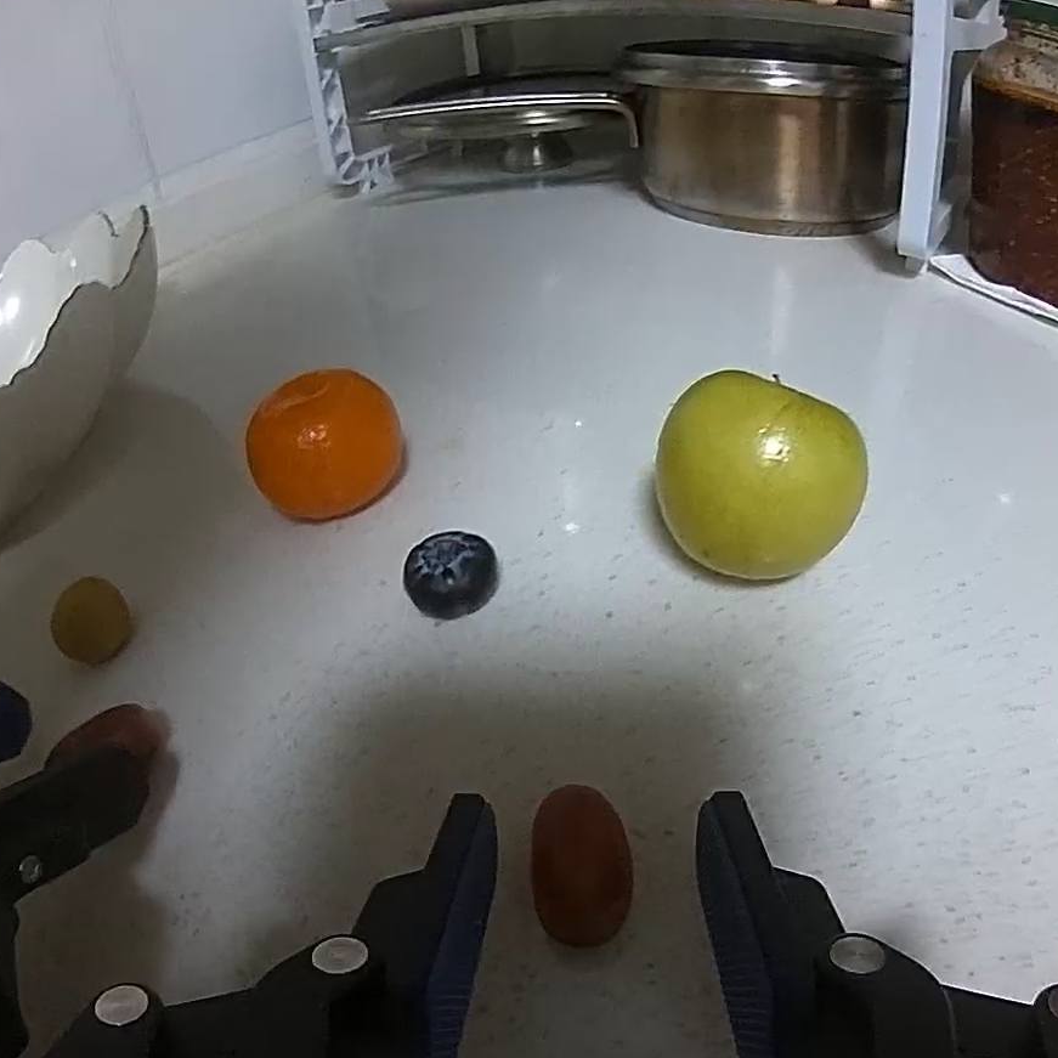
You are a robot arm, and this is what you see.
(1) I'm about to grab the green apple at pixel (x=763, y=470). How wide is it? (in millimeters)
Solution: 45mm
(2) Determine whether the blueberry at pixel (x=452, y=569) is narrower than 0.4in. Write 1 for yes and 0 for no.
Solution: 0
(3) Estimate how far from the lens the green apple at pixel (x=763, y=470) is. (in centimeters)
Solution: 14.5cm
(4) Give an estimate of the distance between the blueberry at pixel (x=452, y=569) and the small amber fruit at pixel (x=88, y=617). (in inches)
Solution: 3.9in
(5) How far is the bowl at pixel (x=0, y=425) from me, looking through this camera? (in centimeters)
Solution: 17.4cm
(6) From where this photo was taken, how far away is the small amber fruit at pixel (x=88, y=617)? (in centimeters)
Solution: 16.2cm
